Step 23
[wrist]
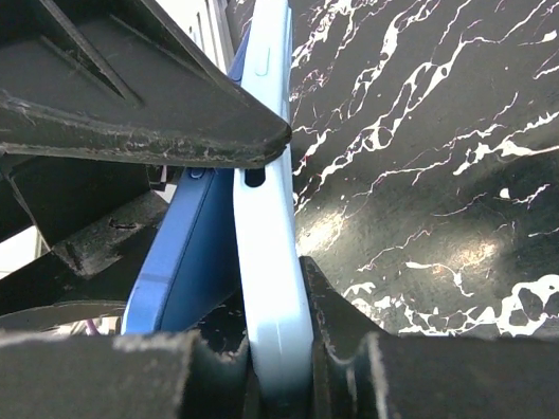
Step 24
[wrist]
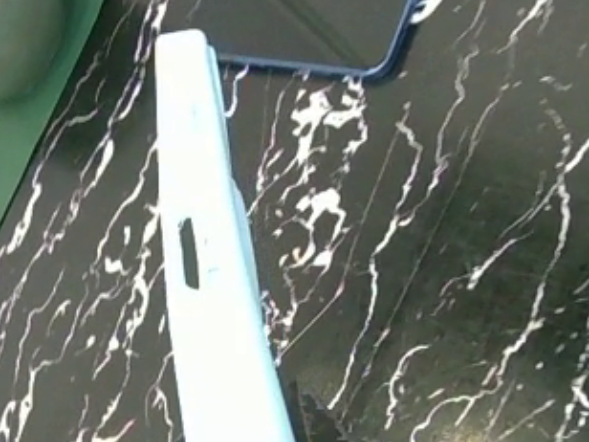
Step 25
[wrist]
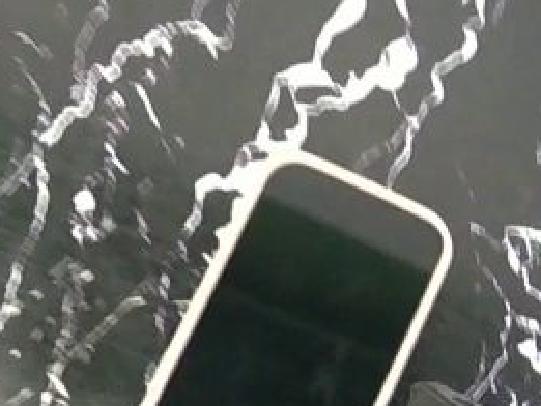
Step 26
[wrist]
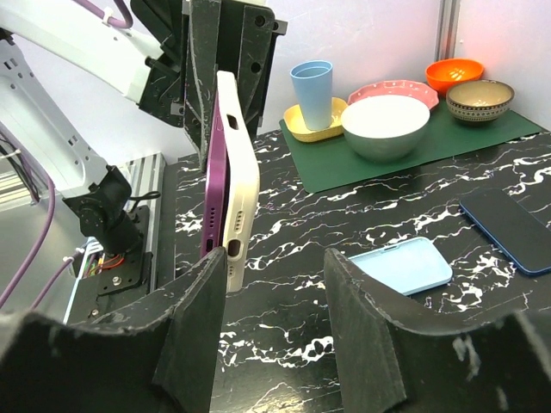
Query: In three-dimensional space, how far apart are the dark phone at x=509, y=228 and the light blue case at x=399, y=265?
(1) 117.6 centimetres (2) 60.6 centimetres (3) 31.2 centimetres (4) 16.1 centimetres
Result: 4
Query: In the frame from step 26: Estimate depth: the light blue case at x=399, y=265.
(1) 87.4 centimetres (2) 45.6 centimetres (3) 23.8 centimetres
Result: 2
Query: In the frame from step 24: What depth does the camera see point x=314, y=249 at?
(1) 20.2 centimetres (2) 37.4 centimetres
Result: 2
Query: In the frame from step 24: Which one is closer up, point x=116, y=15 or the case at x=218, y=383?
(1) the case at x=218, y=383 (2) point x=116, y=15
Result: 1
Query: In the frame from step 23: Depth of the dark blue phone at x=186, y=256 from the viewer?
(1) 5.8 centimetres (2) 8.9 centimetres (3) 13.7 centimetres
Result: 2
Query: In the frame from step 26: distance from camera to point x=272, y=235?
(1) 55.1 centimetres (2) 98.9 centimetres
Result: 1
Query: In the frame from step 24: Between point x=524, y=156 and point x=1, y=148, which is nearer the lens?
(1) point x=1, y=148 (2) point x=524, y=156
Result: 2
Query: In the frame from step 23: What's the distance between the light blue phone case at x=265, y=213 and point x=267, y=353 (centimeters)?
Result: 2.9 centimetres
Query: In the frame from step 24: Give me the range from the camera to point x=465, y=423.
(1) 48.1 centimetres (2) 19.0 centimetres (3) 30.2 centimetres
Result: 3
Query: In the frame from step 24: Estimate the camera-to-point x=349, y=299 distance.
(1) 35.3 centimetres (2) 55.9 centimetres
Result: 1
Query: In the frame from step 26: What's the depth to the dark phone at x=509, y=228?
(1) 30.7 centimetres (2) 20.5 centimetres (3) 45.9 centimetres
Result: 3
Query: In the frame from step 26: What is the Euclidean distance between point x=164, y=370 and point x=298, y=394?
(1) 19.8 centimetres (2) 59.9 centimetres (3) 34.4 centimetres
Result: 3
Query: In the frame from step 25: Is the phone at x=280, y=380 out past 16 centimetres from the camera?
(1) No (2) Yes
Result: 2
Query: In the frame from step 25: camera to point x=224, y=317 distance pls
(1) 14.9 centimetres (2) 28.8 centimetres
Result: 2
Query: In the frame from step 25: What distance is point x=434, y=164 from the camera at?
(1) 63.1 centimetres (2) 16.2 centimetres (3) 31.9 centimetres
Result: 3
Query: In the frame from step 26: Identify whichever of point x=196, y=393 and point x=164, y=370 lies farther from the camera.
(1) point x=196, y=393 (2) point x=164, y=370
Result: 1
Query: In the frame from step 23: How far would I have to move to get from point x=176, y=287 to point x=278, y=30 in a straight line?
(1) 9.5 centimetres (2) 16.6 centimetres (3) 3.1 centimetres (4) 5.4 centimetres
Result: 1
